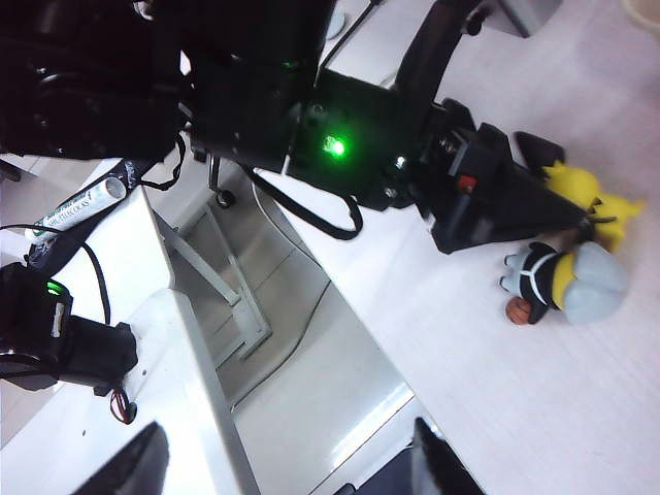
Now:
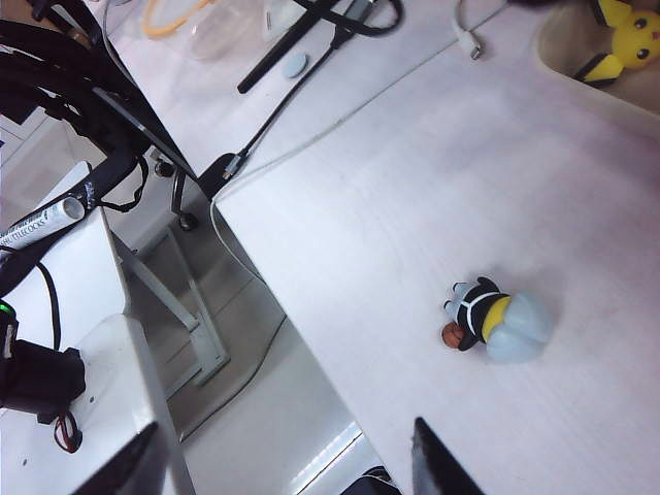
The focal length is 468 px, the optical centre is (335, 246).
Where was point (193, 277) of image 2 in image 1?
[232, 253]
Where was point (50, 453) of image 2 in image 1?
[106, 424]
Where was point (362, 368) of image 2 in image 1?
[417, 339]
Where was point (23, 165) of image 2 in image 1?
hidden
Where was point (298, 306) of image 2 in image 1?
[347, 277]
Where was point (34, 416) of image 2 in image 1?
[90, 388]
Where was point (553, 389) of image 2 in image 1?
[633, 359]
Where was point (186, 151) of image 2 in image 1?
hidden
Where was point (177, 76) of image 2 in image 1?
hidden
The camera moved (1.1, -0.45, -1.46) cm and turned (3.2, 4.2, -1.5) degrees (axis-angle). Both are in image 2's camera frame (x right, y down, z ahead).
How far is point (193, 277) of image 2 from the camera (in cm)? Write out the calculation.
In image 1: (232, 253)
Lens distortion: small
With the camera's turn undone = (232, 253) rotated by (-3.2, -4.2, 1.5) degrees = (195, 276)
Parallax in x = 195 - 193 = 2 px, too small to triangulate
Depth: about 168.6 cm
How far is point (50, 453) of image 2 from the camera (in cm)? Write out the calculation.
In image 1: (106, 424)
Lens distortion: small
With the camera's turn undone = (106, 424) rotated by (-3.2, -4.2, 1.5) degrees = (50, 456)
Parallax in y = 456 - 453 = 3 px, too small to triangulate
Depth: about 42.9 cm
